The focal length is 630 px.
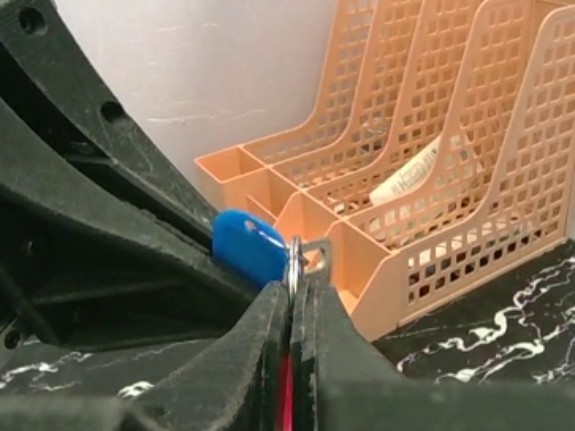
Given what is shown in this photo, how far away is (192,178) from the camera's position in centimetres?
84.0

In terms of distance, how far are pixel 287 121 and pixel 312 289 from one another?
767mm

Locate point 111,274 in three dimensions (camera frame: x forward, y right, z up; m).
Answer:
(0.188, -0.052, -0.018)

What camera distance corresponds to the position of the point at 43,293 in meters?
0.191

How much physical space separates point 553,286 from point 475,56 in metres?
0.253

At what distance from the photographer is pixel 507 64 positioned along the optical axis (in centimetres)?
65.8

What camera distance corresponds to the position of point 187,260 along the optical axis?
174 millimetres

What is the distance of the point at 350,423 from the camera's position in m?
0.040

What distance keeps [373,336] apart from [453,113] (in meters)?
0.248

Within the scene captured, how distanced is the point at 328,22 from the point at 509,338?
1.640 ft

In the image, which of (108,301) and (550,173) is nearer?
(108,301)

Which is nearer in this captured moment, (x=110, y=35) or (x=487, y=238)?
(x=487, y=238)

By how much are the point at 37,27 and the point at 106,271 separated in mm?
71

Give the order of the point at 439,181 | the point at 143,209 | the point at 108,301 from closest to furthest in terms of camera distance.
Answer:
the point at 143,209
the point at 108,301
the point at 439,181

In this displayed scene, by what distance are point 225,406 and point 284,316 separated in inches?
2.00

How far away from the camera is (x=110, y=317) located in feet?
0.669

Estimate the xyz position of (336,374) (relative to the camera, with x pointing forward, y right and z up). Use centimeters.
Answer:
(8.7, 0.7, -2.2)

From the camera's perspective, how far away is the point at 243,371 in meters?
0.090

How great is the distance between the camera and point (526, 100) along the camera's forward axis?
574 millimetres

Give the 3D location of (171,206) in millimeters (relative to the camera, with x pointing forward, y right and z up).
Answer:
(179, -32, 2)

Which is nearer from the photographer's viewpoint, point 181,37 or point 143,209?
point 143,209

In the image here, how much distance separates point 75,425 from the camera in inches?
1.34

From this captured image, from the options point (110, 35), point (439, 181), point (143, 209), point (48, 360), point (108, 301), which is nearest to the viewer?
point (143, 209)
